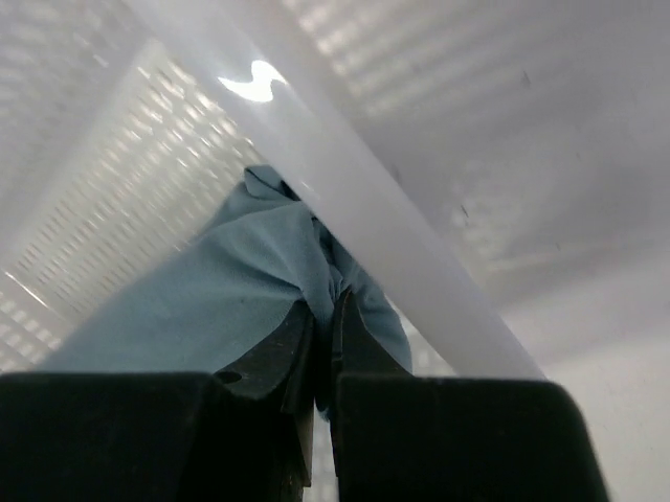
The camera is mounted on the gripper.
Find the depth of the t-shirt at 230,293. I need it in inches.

6.7

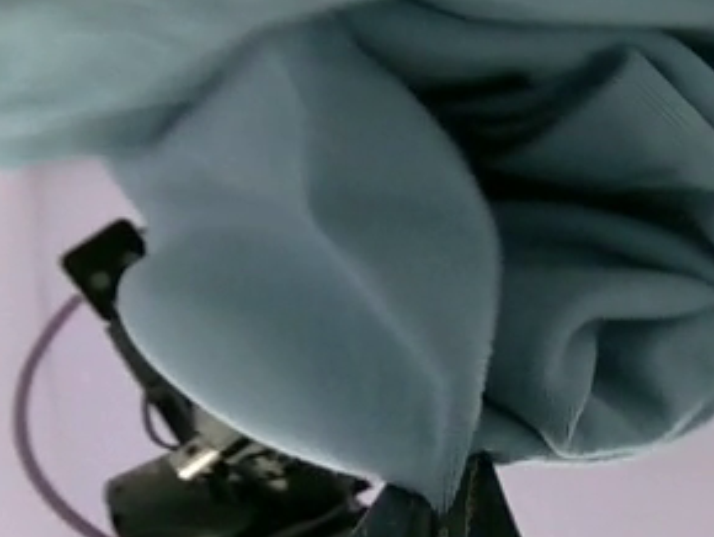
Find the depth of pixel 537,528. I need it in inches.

36.1

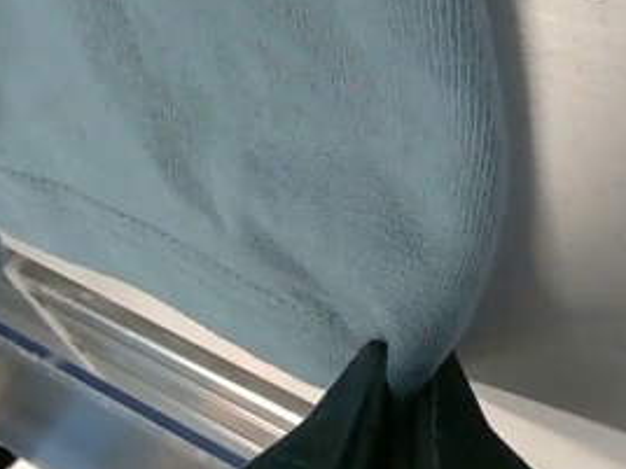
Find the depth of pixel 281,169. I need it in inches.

4.9

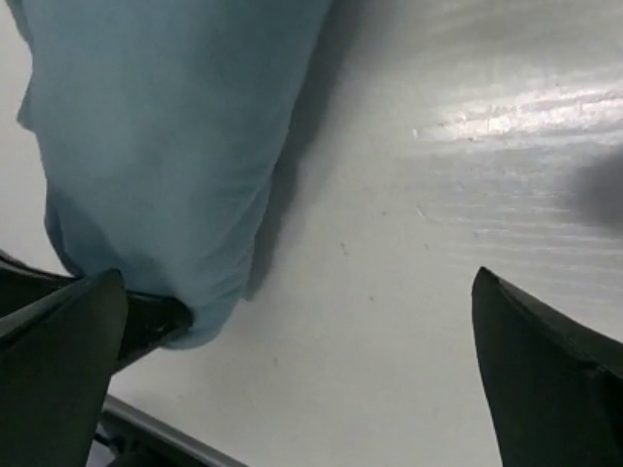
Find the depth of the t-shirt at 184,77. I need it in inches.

6.5

